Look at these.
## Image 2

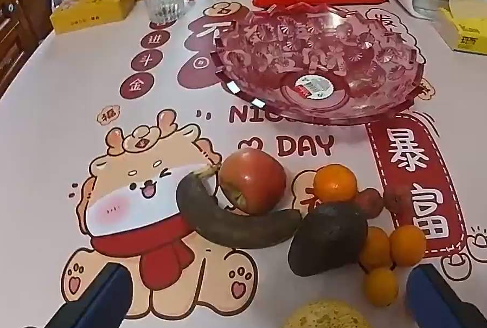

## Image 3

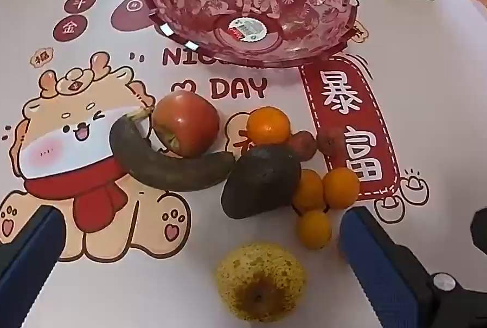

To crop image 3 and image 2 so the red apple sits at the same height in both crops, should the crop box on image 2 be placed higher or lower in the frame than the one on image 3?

lower

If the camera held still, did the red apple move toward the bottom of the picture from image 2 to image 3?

no

